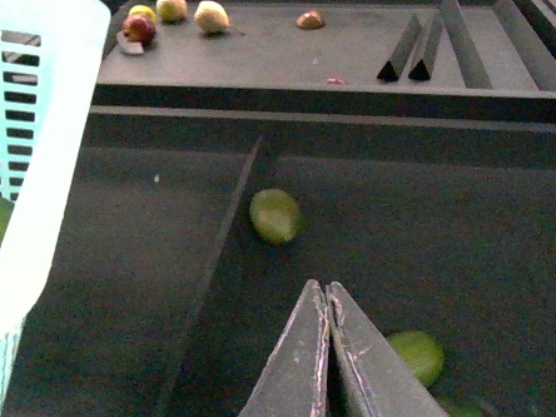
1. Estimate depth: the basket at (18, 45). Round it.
The camera is 34 centimeters from the basket at (18, 45).
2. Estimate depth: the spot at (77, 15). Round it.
The camera is 33 centimeters from the spot at (77, 15).
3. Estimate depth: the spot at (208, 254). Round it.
The camera is 66 centimeters from the spot at (208, 254).
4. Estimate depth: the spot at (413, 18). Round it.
The camera is 125 centimeters from the spot at (413, 18).
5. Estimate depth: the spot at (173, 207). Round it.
The camera is 73 centimeters from the spot at (173, 207).
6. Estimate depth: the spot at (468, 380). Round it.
The camera is 50 centimeters from the spot at (468, 380).
